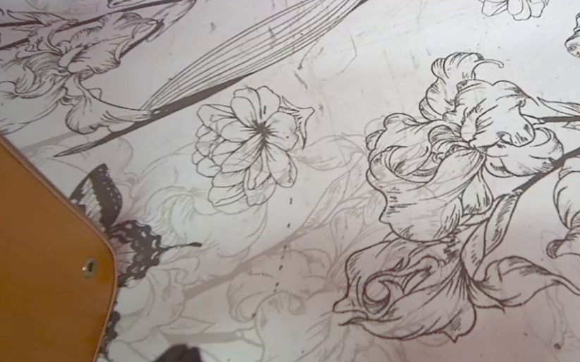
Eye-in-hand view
- How far is pixel x=282, y=354 from where the picture was taken?
- 0.186 m
- Pixel x=1, y=101 or pixel x=100, y=251, farther from camera?
- pixel x=1, y=101
- Is pixel x=9, y=79 nearer to the point the photo was taken from than pixel x=170, y=269? True or false?
- false
- Estimate the distance from the camera to pixel x=423, y=256.
- 0.190 m
- Checking: how far is pixel x=32, y=256 from my camera right now?
- 0.167 m
- How far is pixel x=100, y=251 from pixel x=1, y=101?
- 0.124 m
- If you stretched a string from pixel x=9, y=79 straight to pixel x=282, y=354, how long would it be?
- 0.203 m
- For the log: distance between pixel x=32, y=256 and pixel x=423, y=256?
- 0.126 m
